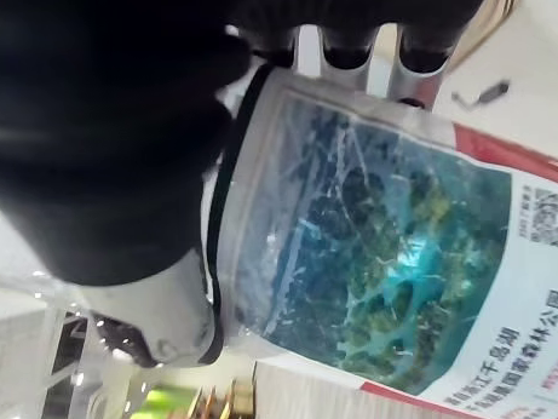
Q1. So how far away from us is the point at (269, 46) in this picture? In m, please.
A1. Approximately 0.108 metres.

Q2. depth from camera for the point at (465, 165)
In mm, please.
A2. Approximately 83 millimetres.

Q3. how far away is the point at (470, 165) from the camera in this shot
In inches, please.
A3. Approximately 3.3 inches.

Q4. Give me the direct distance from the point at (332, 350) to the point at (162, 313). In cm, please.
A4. Approximately 4.2 centimetres.

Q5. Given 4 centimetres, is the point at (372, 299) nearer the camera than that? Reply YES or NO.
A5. NO.

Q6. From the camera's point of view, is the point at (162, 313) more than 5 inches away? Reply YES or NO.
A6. NO.

